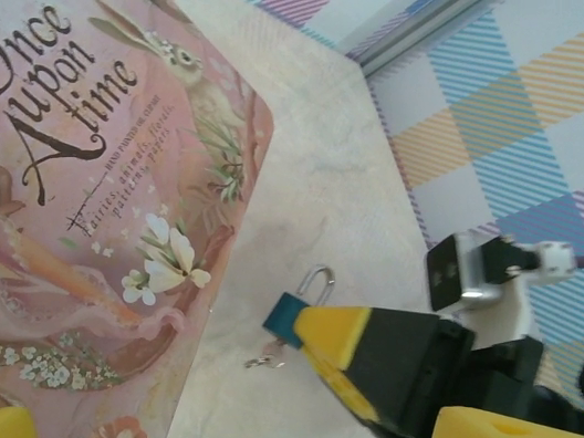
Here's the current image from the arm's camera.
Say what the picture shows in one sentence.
A yellow and black gripper is at a small teal padlock on a pale surface, beside a pink illustrated cover and a checked cloth.
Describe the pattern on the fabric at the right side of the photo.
It has a check pattern of blue, orange and white squares with diagonal hatching.
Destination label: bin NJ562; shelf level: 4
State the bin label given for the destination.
The destination is bin NJ562.
Left or right: where is the key at column 264, row 360 relative to the jaws? Answer in a sentence.
I'm going with right.
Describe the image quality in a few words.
Slightly soft and grainy
